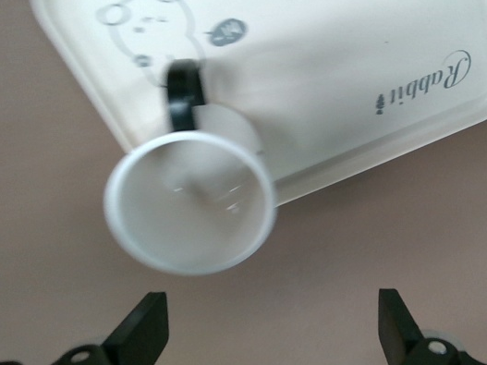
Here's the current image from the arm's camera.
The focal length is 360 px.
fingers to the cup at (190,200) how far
5.6 in in a straight line.
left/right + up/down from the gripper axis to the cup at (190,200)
Move 2.9 in to the left and 0.9 in up.
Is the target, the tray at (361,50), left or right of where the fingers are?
Right!
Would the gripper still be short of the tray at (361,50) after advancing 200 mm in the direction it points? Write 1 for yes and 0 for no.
0
